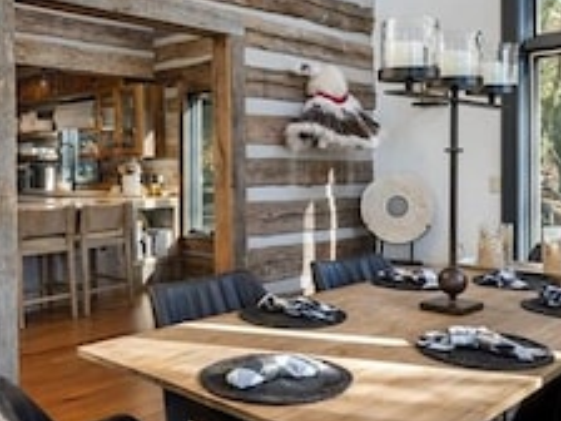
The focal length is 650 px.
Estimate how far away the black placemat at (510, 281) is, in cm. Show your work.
Edges: (474, 277), (549, 284)
Physical span ~ 32.0 cm
Span in the image = sqrt((549 - 474)**2 + (284 - 277)**2) = 75 px
Distance from the camera = focal length * physical span / span in the image = 650 * 32.0 / 75 = 277.3 cm
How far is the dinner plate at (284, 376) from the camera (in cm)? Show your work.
Edges: (197, 379), (352, 379)
Physical span ~ 36.5 cm
Span in the image = 352 - 197 = 155 px
Distance from the camera = focal length * physical span / span in the image = 650 * 36.5 / 155 = 153.1 cm
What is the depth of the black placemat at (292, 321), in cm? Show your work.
Edges: (238, 314), (346, 319)
Physical span ~ 35.7 cm
Span in the image = sqrt((346 - 238)**2 + (319 - 314)**2) = 108 px
Distance from the camera = focal length * physical span / span in the image = 650 * 35.7 / 108 = 214.9 cm
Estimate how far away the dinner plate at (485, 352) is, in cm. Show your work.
Edges: (414, 343), (554, 358)
Physical span ~ 36.6 cm
Span in the image = sqrt((554 - 414)**2 + (358 - 343)**2) = 141 px
Distance from the camera = focal length * physical span / span in the image = 650 * 36.6 / 141 = 168.7 cm
